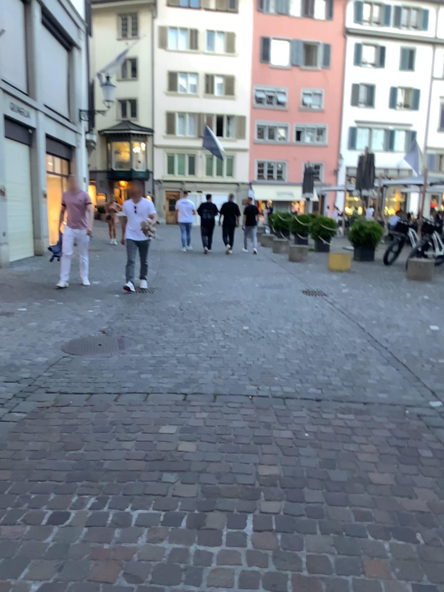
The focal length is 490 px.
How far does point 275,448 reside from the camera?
104 inches

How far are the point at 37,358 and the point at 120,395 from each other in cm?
126

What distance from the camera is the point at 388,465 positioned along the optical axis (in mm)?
2488

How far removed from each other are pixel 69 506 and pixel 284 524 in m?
0.93

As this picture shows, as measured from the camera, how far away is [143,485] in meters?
2.28

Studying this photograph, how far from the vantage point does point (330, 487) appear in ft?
7.41

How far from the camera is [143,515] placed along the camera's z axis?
205 centimetres

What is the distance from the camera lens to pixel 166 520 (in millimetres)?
2020

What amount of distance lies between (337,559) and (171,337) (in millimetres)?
3248

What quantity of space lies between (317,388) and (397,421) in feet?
2.23

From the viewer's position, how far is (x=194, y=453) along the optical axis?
258 centimetres

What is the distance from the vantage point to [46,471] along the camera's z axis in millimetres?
2428

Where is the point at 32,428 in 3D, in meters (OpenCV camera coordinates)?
(-1.14, 0.83, 2.94)

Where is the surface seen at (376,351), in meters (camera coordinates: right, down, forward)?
(1.44, 0.57, 4.50)

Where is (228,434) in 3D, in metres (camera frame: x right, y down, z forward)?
(0.05, 0.83, 2.80)

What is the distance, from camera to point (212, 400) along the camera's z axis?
3332 millimetres
